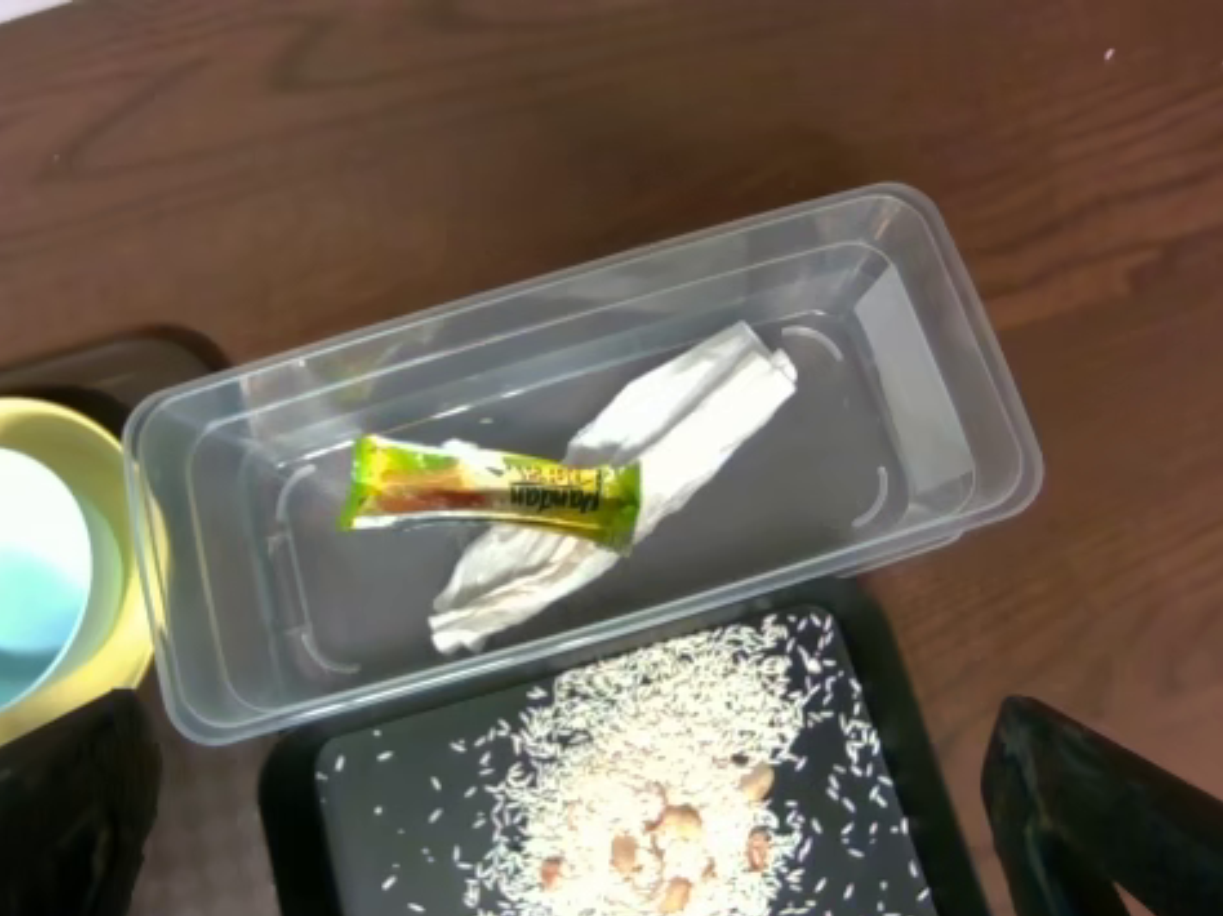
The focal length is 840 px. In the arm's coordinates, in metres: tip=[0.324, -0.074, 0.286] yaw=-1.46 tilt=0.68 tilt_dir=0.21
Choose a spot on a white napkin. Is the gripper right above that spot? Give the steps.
White napkin: pixel (685, 414)
Spot straight below the gripper: (611, 695)
Gap right in the image ≈ 0.034 m
Gap up in the image ≈ 0.123 m
Image right, in the arm's axes = (cos(yaw), sin(yaw)) = (cos(-1.46), sin(-1.46)) = (0.111, -0.994)
Image up, in the arm's axes = (-sin(yaw), cos(yaw)) = (0.994, 0.111)
Move = gap right * image right + gap up * image up = 0.034 * (0.111, -0.994) + 0.123 * (0.994, 0.111) = (0.126, -0.020) m
New position = tip + move = (0.324, -0.074) + (0.126, -0.020) = (0.450, -0.094) m
Distance to move = sqrt(0.126^2 + (-0.020)^2) = 0.128 m
Lined up (within 0.02 m)? 0.128 >= 0.02, so no
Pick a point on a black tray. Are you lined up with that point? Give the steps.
Black tray: pixel (290, 801)
Spot straight below the gripper: (611, 695)
Gap right in the image ≈ -0.143 m
Gap up in the image ≈ -0.048 m
Image right, in the arm's axes = (cos(yaw), sin(yaw)) = (cos(-1.46), sin(-1.46)) = (0.111, -0.994)
Image up, in the arm's axes = (-sin(yaw), cos(yaw)) = (0.994, 0.111)
Move = gap right * image right + gap up * image up = -0.143 * (0.111, -0.994) + (-0.048) * (0.994, 0.111) = (-0.064, 0.137) m
New position = tip + move = (0.324, -0.074) + (-0.064, 0.137) = (0.260, 0.063) m
Distance to move = sqrt((-0.064)^2 + 0.137^2) = 0.151 m
Lined up (within 0.02 m)? 0.151 >= 0.02, so no
